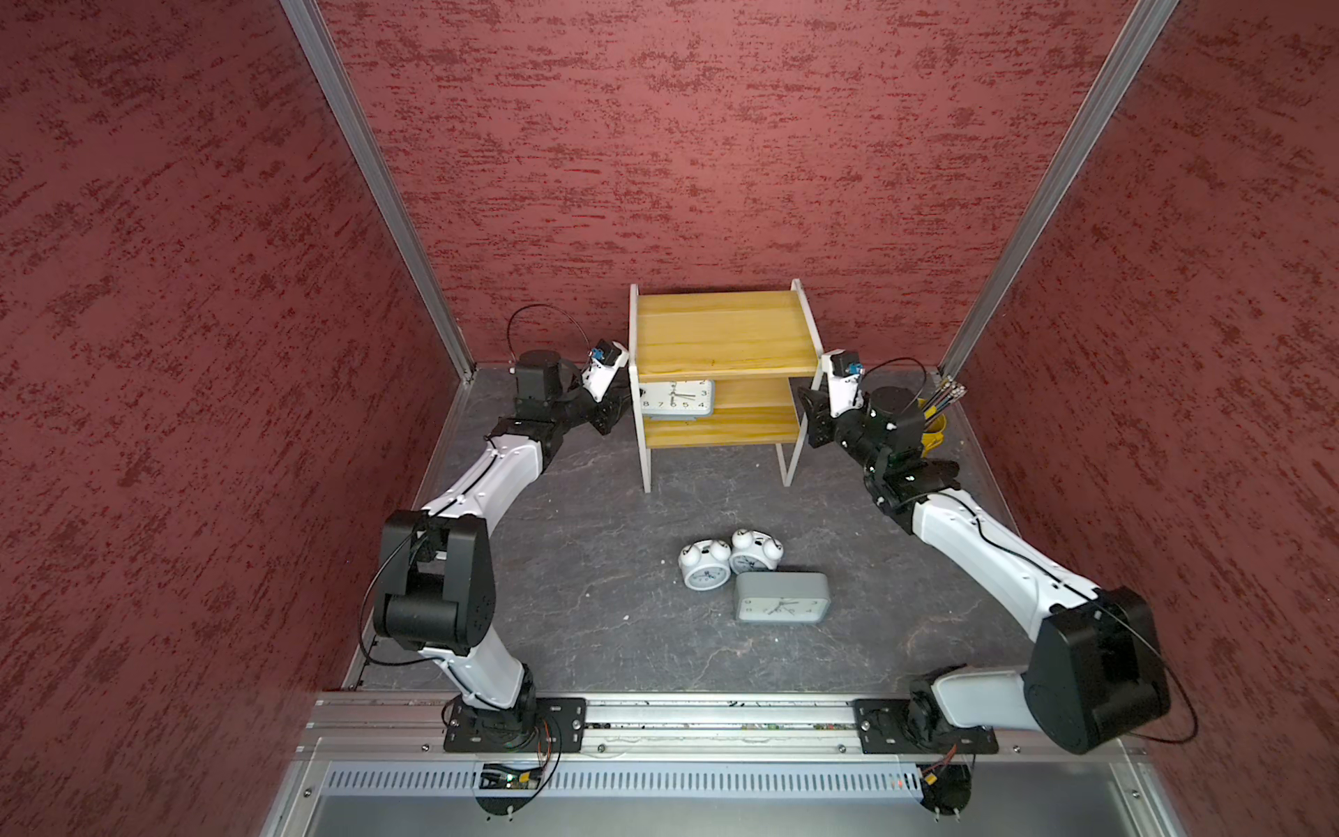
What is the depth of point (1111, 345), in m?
0.802
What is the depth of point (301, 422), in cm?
73.7
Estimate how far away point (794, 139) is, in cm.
85.4
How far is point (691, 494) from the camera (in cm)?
101.5
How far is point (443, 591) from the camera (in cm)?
46.6
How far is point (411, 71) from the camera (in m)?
0.782
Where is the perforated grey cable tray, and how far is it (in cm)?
(896, 778), 72.0 cm
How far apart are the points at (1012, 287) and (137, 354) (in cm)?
135.6
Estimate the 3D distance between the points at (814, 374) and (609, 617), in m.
0.527
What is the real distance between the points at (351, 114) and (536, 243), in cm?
33.9
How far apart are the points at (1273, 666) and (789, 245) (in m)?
0.894
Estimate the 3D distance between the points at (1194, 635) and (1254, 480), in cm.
22.4
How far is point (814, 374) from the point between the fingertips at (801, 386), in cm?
5.3
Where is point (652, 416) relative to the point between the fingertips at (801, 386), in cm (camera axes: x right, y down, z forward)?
-24.9, 5.0, 10.1
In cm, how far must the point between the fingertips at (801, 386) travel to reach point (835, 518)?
31.3
